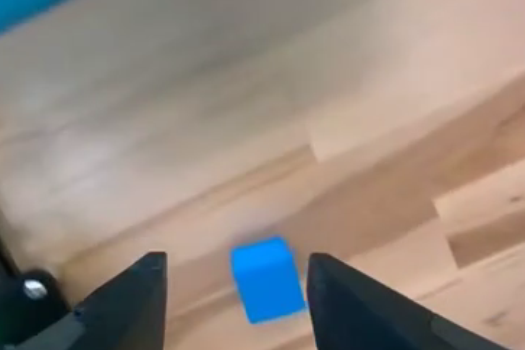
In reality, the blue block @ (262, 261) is 2.9 cm wide.
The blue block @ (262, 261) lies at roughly 23.1 cm from the camera.
